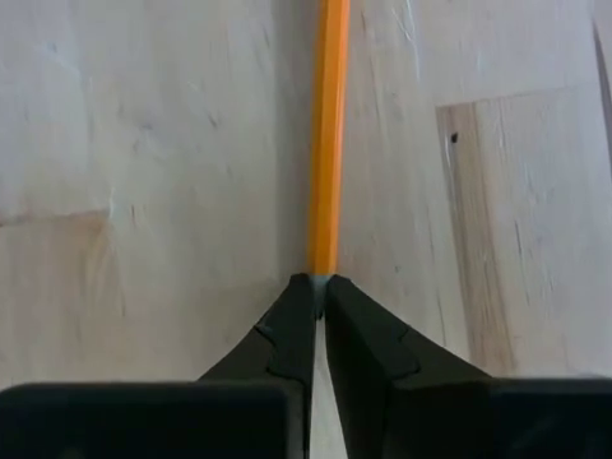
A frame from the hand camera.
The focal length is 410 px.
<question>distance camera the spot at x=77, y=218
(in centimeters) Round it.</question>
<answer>10cm</answer>
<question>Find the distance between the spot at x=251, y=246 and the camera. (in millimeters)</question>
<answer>107mm</answer>
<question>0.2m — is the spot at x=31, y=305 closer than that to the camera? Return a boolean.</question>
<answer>True</answer>
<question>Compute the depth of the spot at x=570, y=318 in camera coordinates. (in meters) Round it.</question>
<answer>0.11m</answer>
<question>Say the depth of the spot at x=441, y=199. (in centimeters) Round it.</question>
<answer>11cm</answer>
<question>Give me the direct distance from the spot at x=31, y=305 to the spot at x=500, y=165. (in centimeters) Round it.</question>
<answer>13cm</answer>
